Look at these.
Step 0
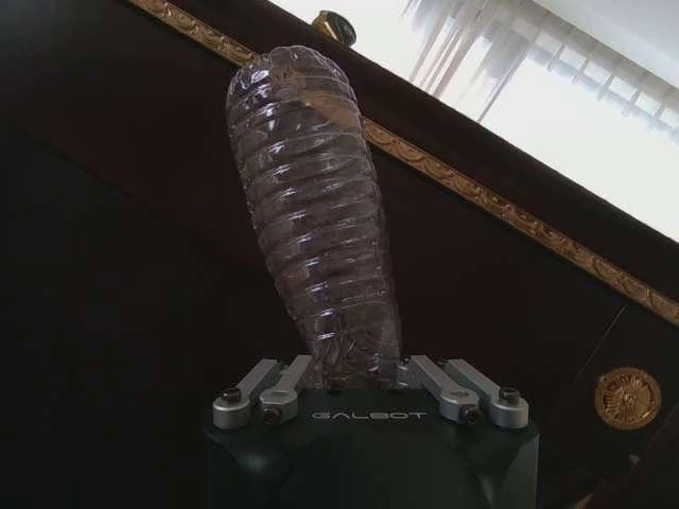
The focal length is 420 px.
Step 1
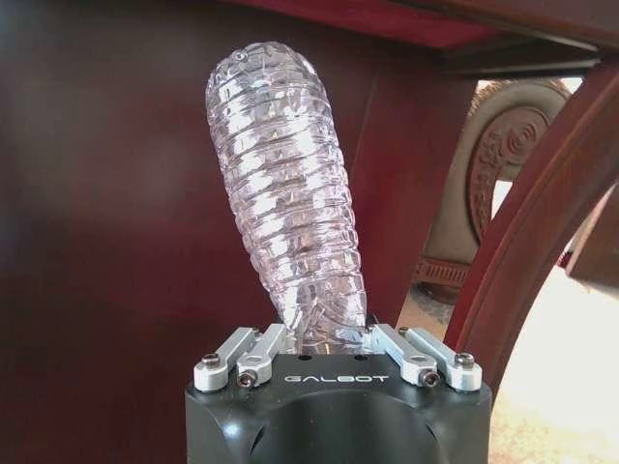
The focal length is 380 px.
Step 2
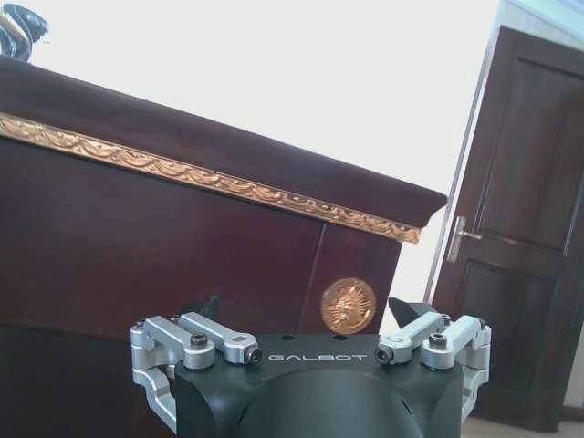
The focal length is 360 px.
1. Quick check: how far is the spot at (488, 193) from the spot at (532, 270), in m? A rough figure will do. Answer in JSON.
{"answer_m": 0.4}
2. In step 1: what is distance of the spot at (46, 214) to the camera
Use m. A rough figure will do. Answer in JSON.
{"answer_m": 0.7}
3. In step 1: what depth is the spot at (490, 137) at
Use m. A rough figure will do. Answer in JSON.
{"answer_m": 1.1}
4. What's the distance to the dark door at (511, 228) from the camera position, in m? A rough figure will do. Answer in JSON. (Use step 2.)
{"answer_m": 1.6}
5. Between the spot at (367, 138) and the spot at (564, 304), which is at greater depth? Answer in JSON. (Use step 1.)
{"answer": "spot at (564, 304)"}
